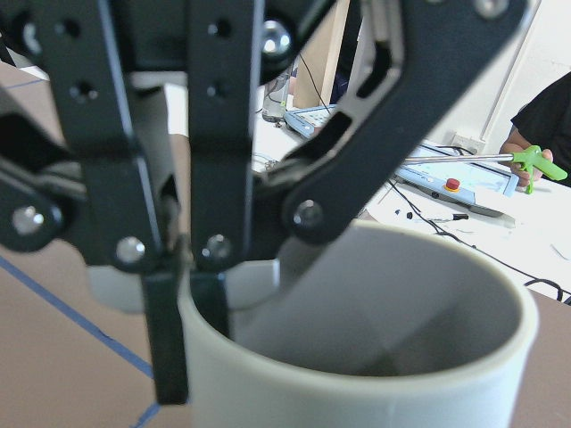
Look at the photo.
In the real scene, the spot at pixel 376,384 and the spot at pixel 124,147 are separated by 6 cm, point to point.
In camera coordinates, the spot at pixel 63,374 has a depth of 39 cm.
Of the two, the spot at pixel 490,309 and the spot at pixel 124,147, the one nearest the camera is the spot at pixel 124,147.
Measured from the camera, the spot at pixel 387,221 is 86 cm away.
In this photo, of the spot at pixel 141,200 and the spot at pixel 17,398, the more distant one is the spot at pixel 17,398.
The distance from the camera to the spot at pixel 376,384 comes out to 7 cm.
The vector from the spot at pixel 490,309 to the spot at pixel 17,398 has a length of 41 cm.
